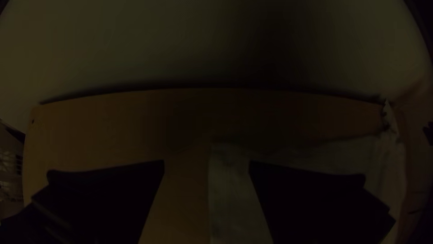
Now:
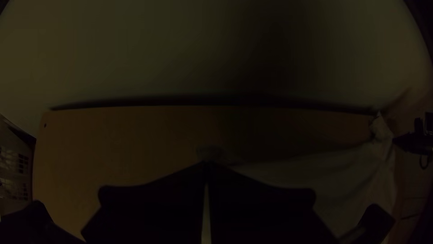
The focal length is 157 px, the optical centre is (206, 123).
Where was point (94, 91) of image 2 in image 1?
[78, 79]
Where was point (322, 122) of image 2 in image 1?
[337, 108]
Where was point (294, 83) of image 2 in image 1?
[307, 63]
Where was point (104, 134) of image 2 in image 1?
[88, 126]
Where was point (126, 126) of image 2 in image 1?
[112, 116]
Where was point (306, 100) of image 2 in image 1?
[318, 83]
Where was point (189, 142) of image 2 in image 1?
[187, 131]
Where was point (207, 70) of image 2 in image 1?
[206, 43]
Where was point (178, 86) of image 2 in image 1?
[173, 65]
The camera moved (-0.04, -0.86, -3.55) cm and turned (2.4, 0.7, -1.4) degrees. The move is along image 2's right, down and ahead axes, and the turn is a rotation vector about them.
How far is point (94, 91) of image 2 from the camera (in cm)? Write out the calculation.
Match in image 1: (78, 79)
Lens distortion: too large to triangulate
Depth ≈ 17.7 cm
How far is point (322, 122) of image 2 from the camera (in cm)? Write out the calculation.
Match in image 1: (337, 108)
Lens distortion: too large to triangulate
Depth ≈ 20.8 cm
